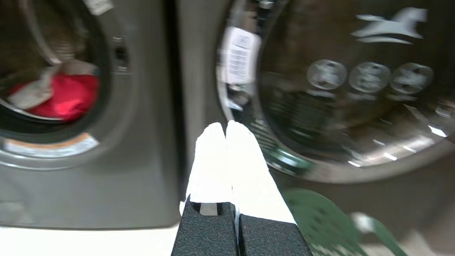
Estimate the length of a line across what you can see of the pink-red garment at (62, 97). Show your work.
True span ≈ 11.4 cm
Opposite edges: (58, 117), (67, 75)
Span in pixels = √((67 - 58)² + (117 - 75)²) = 43 px
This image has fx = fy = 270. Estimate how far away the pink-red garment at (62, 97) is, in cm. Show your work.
Distance = focal length × true span / span in pixels = 270 × 11.4 / 43 = 71.6 cm
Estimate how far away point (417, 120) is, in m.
0.53
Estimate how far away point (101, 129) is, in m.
0.64
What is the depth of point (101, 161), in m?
0.67
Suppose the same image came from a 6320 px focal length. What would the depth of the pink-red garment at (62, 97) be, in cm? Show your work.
Distance = focal length × true span / span in pixels = 6320 × 11.4 / 43 = 1675.5 cm
